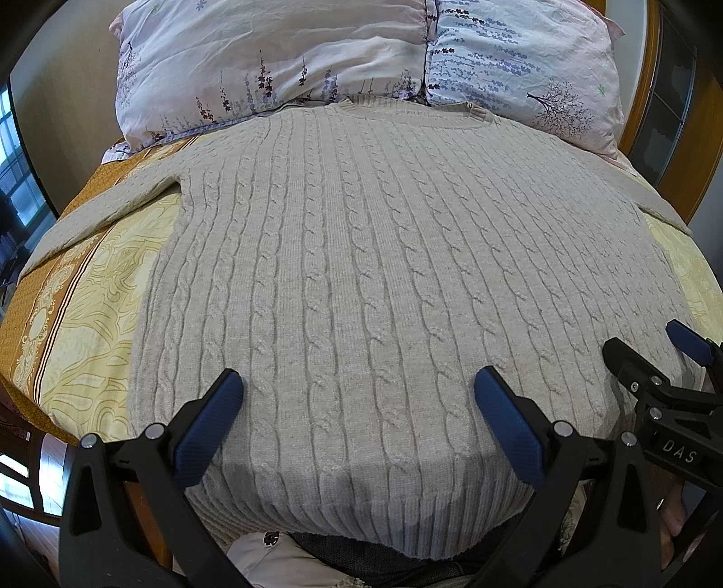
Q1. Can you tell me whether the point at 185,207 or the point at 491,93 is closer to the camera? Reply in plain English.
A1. The point at 185,207, I think.

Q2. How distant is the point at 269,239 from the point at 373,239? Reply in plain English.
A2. 5.9 cm

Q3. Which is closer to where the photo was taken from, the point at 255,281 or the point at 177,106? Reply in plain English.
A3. The point at 255,281 is nearer the lens.

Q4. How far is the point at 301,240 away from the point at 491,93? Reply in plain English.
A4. Close to 35.5 cm.

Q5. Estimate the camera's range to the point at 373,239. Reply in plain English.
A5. About 15.3 cm.

